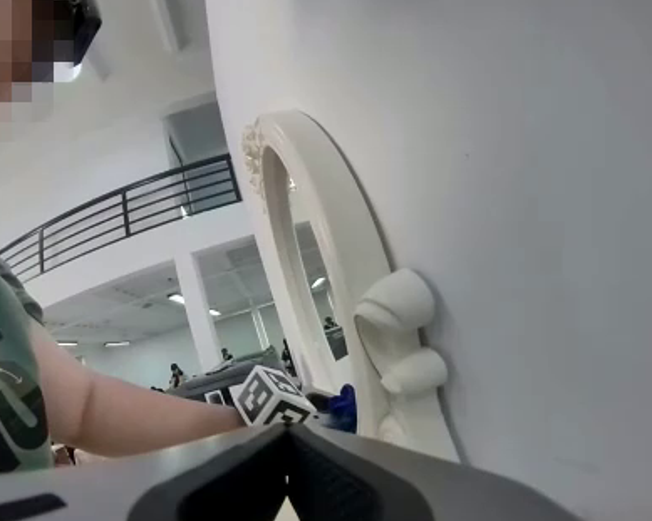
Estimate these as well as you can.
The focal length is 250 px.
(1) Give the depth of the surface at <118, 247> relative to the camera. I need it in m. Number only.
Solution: 2.440
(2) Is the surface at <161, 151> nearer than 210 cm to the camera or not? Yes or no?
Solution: no
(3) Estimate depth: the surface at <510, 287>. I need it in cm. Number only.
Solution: 12.7
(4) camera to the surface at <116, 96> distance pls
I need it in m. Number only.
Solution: 3.038
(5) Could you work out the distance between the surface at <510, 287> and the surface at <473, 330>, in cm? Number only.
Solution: 4.7
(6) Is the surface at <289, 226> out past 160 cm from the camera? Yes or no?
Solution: no
